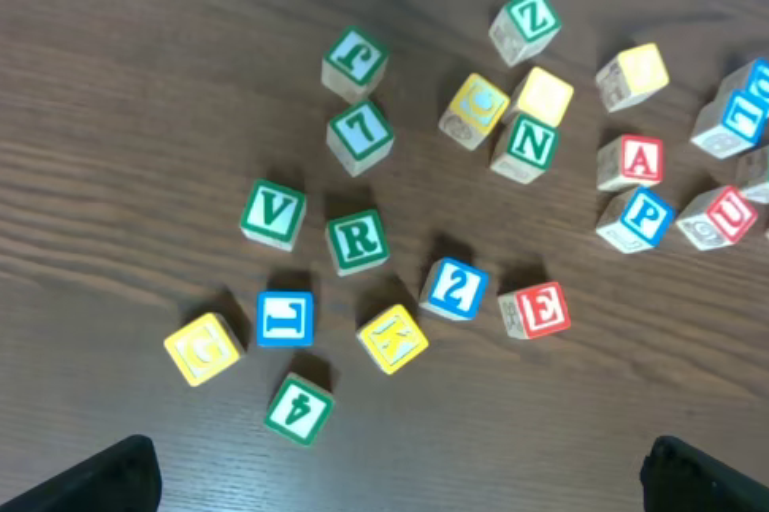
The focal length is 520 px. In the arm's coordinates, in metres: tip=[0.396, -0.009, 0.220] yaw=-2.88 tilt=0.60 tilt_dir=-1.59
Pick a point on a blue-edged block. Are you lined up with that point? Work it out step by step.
Blue-edged block: at (286, 308)
Where the gripper would land if lowered vertically: (327, 382)
Error right in the image ≈ -0.025 m
Error up in the image ≈ 0.044 m
Image right, in the arm's axes = (cos(yaw), sin(yaw)) = (cos(-2.88), sin(-2.88)) = (-0.966, -0.259)
Image up, in the arm's axes = (-sin(yaw), cos(yaw)) = (0.259, -0.966)
Move = error right × image right + error up × image up = -0.025 × (-0.966, -0.259) + 0.044 × (0.259, -0.966) = (0.036, -0.036) m
New position = tip + move = (0.396, -0.009) + (0.036, -0.036) = (0.432, -0.045) m
Distance to move = √(0.036² + (-0.036)²) = 0.051 m
Lined up (within 0.02 m)? 0.051 ≥ 0.02, so no
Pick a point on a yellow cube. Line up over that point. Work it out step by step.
Yellow cube: at (543, 95)
Where the gripper would land if lowered vertically: (327, 382)
Error right in the image ≈ 0.129 m
Error up in the image ≈ 0.181 m
Image right, in the arm's axes = (cos(yaw), sin(yaw)) = (cos(-2.88), sin(-2.88)) = (-0.966, -0.259)
Image up, in the arm's axes = (-sin(yaw), cos(yaw)) = (0.259, -0.966)
Move = error right × image right + error up × image up = 0.129 × (-0.966, -0.259) + 0.181 × (0.259, -0.966) = (-0.078, -0.208) m
New position = tip + move = (0.396, -0.009) + (-0.078, -0.208) = (0.318, -0.217) m
Distance to move = √((-0.078)² + (-0.208)²) = 0.222 m
Lined up before the move (within 0.02 m)? 0.222 ≥ 0.02, so no
